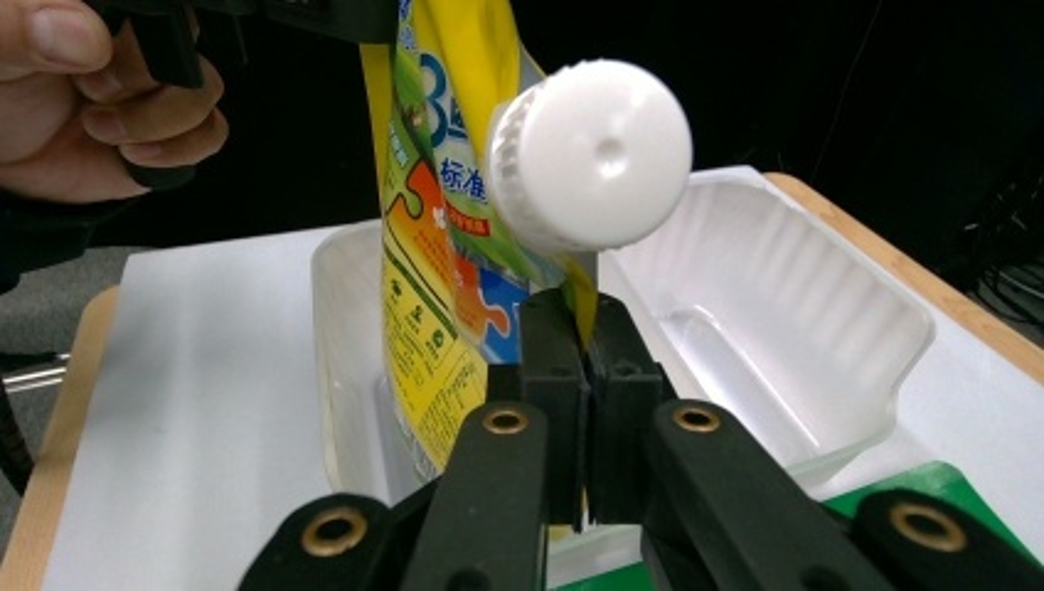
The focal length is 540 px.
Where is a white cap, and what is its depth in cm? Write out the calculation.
Pixel: (587, 153)
Endpoints: (501, 214), (680, 107)
Apparent span = sqrt((680 - 501)^2 + (214 - 107)^2) = 209 px
Actual span: about 3.0 cm
Depth = focal length * actual span / apparent span = 540 * 3.0 / 209 = 7.8 cm
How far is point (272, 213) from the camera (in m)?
1.086
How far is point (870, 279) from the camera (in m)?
0.238
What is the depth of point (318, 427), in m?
0.267
